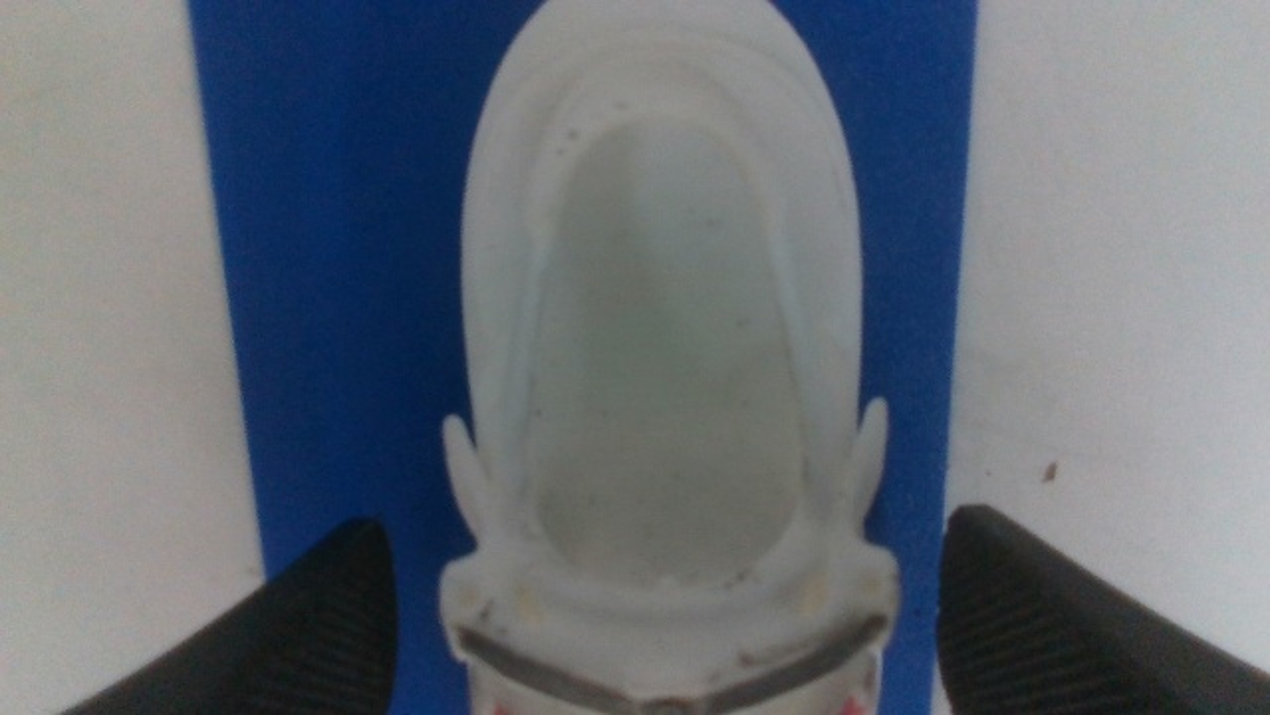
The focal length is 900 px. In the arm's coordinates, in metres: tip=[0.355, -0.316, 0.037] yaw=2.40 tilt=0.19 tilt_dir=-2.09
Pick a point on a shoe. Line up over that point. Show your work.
Shoe: pixel (665, 358)
Where the gripper would land: (673, 536)
Gap right in the picture ~ 0.000 m
Gap up in the picture ~ 0.026 m
Picture right, in the arm's axes = (cos(yaw), sin(yaw)) = (cos(2.40), sin(2.40)) = (-0.737, 0.675)
Picture up, in the arm's axes = (-sin(yaw), cos(yaw)) = (-0.675, -0.737)
Move = gap right * picture right + gap up * picture up = 0.000 * (-0.737, 0.675) + 0.026 * (-0.675, -0.737) = (-0.018, -0.019) m
Target = tip + move = (0.355, -0.316) + (-0.018, -0.019) = (0.337, -0.335) m
Length of the move = sqrt((-0.018)**2 + (-0.019)**2) = 0.026 m
Lined up to begin with (within 0.02 m)? 0.026 >= 0.02, so no
